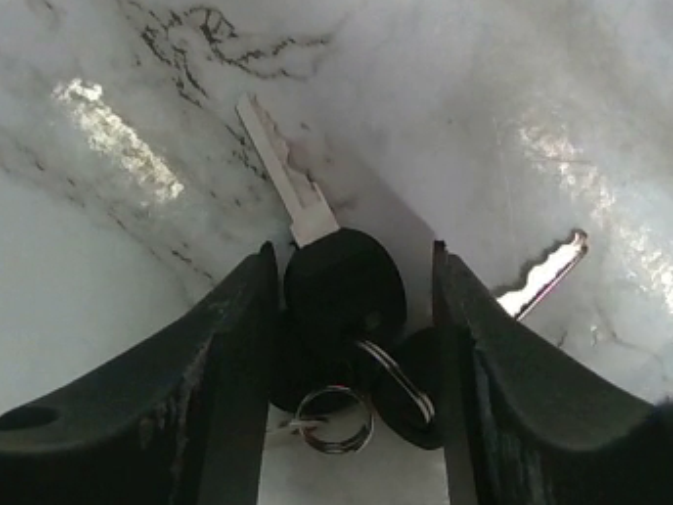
Who's closer to the camera, point [460, 267] or point [151, 374]? Answer: Looking at point [460, 267] and point [151, 374], what sits nearer the lens is point [151, 374].
What's the camera's distance to point [106, 155]? (in millimetres) Answer: In camera coordinates, point [106, 155] has a depth of 151 mm.
Point [417, 365] nearer to the lens than point [149, 443]? Answer: No.
What distance separates point [337, 470] from the camera? (in millimetres) Answer: Point [337, 470] appears at a camera distance of 167 mm.
How far is point [149, 443] away from point [151, 374]? (in millimetres) Answer: A string stretched from point [149, 443] to point [151, 374] would measure 19 mm.
Depth to point [85, 222], please. (in millimetres) Answer: In this image, the depth of point [85, 222] is roughly 155 mm.
